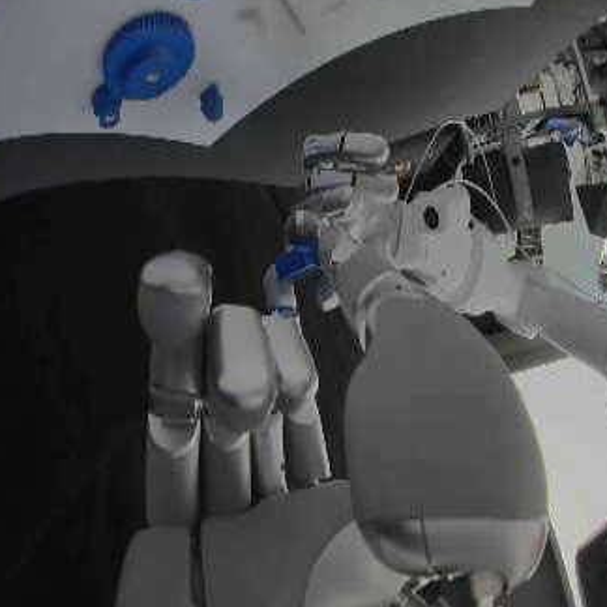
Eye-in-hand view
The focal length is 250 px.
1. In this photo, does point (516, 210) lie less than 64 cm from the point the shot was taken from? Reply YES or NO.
NO
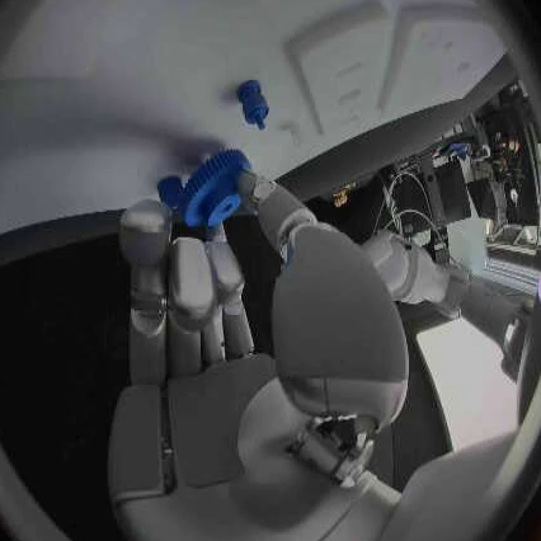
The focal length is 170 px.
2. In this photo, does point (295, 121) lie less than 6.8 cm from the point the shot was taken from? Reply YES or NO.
NO
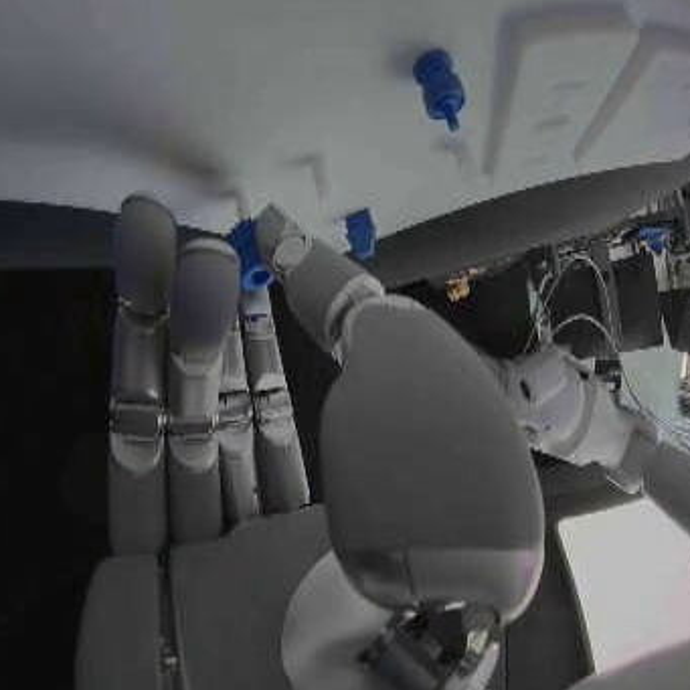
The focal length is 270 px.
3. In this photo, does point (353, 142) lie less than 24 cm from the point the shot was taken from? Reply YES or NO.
YES
